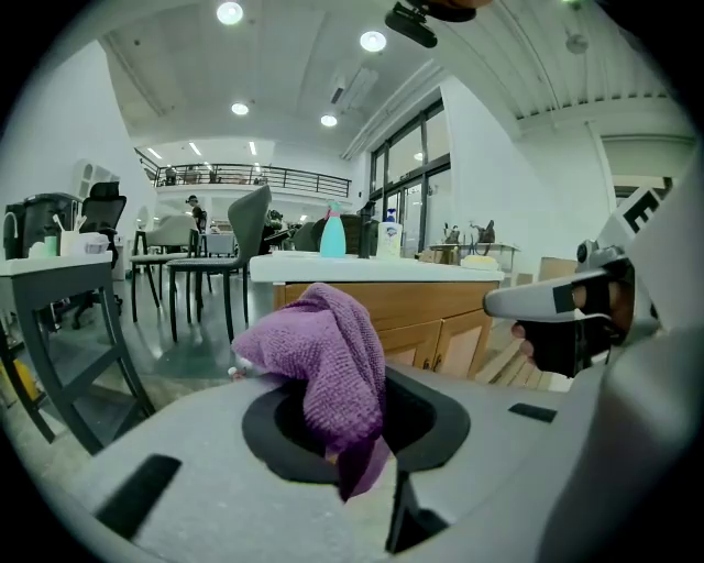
[request] What's the z-distance of the cloth at pixel (329, 368) from the camera?
[reply] 70mm from the camera.
[request] From the camera, how far is pixel (428, 260)?
[reply] 2563mm, roughly.
[request] How much distance separates the camera from pixel (371, 340)?
[reply] Close to 87mm.
[request] I want the one farther from the camera, pixel (353, 280) or pixel (369, 235).
[reply] Pixel (369, 235) is further.
[request] Now find how far the cloth at pixel (329, 368) is from pixel (371, 340).
[reply] approx 28mm
[request] Is it pixel (342, 153) or pixel (342, 276) that's closer to the camera?
[reply] Pixel (342, 276) is closer.
